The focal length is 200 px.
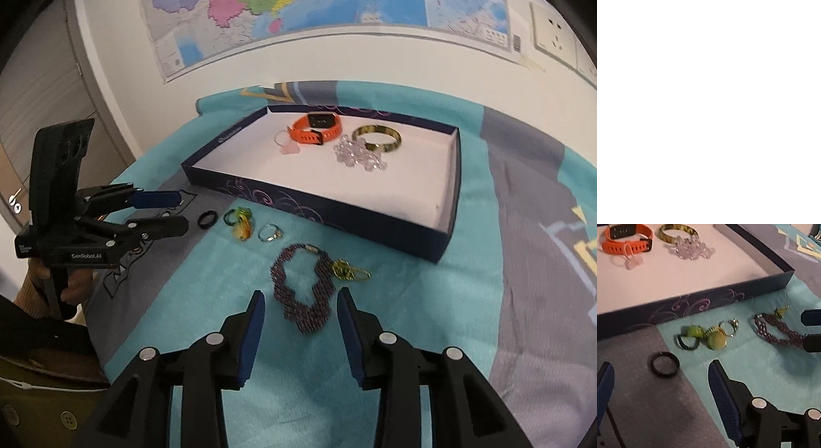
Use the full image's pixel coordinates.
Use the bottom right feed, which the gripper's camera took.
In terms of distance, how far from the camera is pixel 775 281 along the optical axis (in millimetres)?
234

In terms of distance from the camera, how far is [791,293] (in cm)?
26.9

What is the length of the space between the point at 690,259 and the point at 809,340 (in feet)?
0.57

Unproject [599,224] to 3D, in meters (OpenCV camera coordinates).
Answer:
(-0.148, -0.157, 0.218)

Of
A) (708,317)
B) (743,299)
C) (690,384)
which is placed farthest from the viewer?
(743,299)

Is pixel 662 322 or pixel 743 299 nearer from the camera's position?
pixel 662 322

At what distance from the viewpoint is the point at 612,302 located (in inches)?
6.67

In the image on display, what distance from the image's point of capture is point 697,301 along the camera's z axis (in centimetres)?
17.5

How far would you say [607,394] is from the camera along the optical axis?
0.312ft

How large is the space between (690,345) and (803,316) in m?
0.13

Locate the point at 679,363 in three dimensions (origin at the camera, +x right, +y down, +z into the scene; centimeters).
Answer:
(-2.3, 2.2, 15.5)

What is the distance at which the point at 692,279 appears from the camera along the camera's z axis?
0.730 ft

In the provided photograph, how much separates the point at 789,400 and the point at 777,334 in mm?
73

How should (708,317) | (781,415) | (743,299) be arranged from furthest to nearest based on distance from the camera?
(743,299), (708,317), (781,415)

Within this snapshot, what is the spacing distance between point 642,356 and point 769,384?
11.2 centimetres

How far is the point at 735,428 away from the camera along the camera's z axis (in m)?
0.08

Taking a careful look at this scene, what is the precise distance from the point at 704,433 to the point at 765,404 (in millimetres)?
66

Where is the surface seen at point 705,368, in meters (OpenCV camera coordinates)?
(-0.002, 0.027, 0.162)

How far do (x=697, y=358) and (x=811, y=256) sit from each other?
1.303 feet

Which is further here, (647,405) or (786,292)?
(786,292)

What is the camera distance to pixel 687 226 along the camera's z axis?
0.29 metres

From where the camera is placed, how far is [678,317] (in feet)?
0.58
